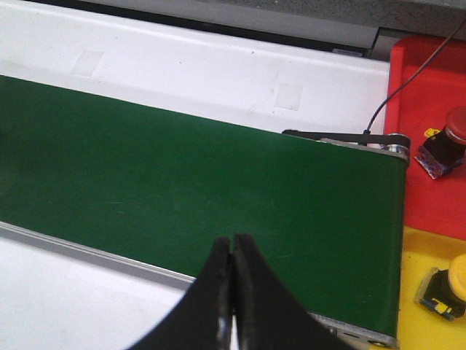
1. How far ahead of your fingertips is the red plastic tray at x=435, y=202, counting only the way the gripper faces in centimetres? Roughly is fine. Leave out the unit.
24
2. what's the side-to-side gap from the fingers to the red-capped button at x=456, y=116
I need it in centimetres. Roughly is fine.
right 20
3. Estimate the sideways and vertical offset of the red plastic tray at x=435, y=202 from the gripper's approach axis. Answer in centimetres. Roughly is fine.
right 20 and down 9
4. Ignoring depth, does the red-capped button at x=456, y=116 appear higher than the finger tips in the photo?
yes
